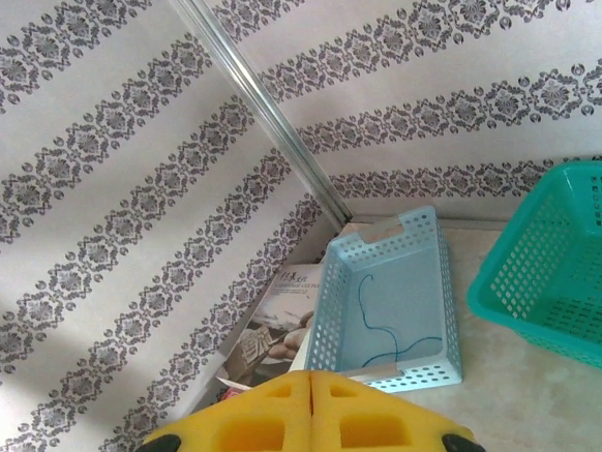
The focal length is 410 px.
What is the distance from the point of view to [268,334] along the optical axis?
2.464 ft

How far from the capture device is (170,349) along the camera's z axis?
2.496 feet

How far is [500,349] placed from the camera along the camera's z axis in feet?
1.711

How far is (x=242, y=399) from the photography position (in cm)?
7.5

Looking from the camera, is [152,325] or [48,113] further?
[152,325]

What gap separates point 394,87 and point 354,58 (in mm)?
77

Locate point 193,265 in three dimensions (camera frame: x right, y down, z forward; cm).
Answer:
(-20.6, 7.6, 78.2)

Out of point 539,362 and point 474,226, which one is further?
point 474,226

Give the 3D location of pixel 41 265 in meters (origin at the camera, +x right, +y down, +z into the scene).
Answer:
(-0.401, 0.061, 0.626)

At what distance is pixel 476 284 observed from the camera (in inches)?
19.13

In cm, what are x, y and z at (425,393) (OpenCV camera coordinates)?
(16.8, 22.5, 53.7)

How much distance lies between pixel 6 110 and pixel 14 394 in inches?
16.73

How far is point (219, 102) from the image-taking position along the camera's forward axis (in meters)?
0.796

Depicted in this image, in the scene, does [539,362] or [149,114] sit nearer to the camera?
[539,362]

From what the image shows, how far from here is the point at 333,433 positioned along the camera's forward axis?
64 mm

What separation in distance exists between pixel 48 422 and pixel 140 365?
0.515 feet

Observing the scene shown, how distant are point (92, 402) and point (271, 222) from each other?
1.544 ft

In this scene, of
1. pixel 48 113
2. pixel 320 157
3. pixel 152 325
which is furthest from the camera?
pixel 320 157

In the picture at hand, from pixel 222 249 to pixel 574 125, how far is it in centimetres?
61.6

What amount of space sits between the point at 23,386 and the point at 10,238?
0.229m

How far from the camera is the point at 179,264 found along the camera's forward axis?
0.764m

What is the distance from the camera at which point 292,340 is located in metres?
0.703

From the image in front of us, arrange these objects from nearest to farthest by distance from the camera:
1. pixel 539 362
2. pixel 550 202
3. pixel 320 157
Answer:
pixel 539 362, pixel 550 202, pixel 320 157
